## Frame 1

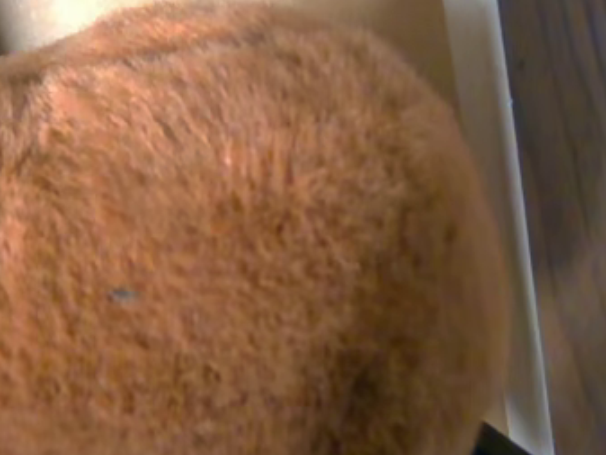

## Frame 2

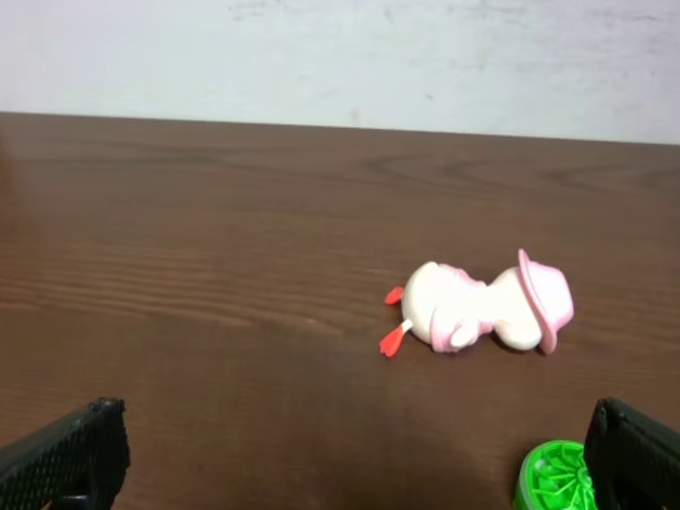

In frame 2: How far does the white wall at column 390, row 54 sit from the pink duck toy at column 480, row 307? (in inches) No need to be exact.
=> 14 inches.
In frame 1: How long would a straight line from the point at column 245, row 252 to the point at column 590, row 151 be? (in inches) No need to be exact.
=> 8 inches.
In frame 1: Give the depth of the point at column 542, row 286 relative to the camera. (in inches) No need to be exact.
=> 9 inches.
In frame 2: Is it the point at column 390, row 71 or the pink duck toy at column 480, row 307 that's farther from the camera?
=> The point at column 390, row 71.
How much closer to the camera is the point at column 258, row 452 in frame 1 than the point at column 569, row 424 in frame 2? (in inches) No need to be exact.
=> 8 inches.
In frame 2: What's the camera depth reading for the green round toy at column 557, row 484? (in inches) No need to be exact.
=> 9 inches.
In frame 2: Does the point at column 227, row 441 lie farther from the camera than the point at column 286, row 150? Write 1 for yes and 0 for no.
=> 0
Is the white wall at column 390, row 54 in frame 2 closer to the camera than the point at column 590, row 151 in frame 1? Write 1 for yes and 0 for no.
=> 0
